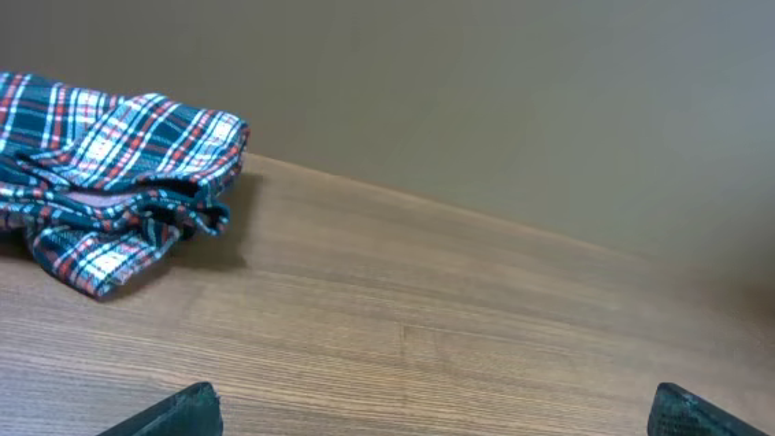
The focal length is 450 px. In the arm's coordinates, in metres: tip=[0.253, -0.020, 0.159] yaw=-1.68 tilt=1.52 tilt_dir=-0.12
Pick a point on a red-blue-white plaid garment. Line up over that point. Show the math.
Red-blue-white plaid garment: at (119, 165)
Going straight down, the gripper lands: below the image
Error right in the image ≈ -0.237 m
Error up in the image ≈ 0.284 m
Image right, in the arm's axes = (cos(yaw), sin(yaw)) = (cos(-1.68), sin(-1.68)) = (-0.109, -0.994)
Image up, in the arm's axes = (-sin(yaw), cos(yaw)) = (0.994, -0.109)
Move = error right · image right + error up · image up = -0.237 · (-0.109, -0.994) + 0.284 · (0.994, -0.109) = (0.308, 0.205) m
Target = tip + move = (0.253, -0.020) + (0.308, 0.205) = (0.561, 0.185) m
Distance to move = √(0.308² + 0.205²) = 0.370 m
Lined up before the move (within 0.02 m)? 0.370 ≥ 0.02, so no
